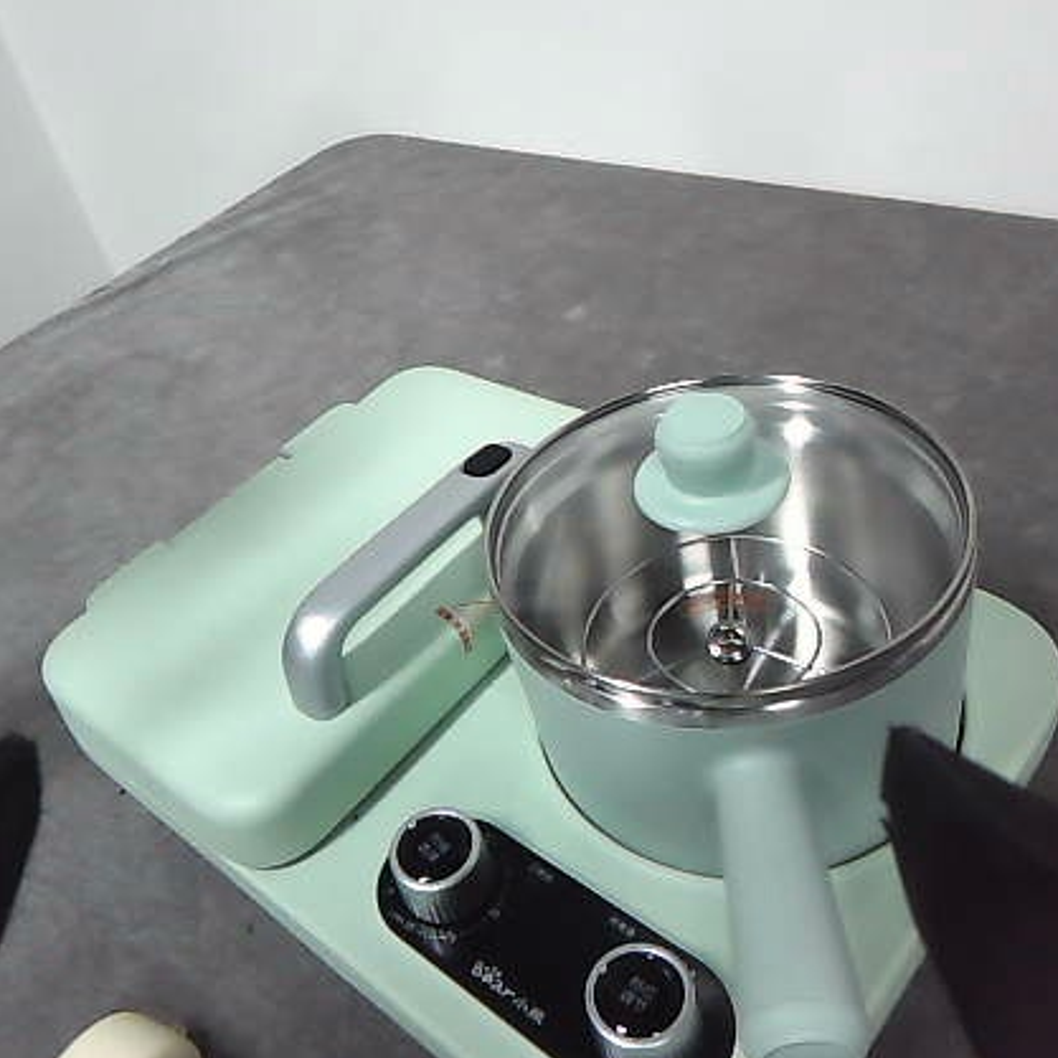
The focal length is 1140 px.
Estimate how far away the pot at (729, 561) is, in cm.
38.4
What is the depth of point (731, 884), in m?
0.31
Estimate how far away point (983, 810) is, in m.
0.10
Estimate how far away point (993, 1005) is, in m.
0.10
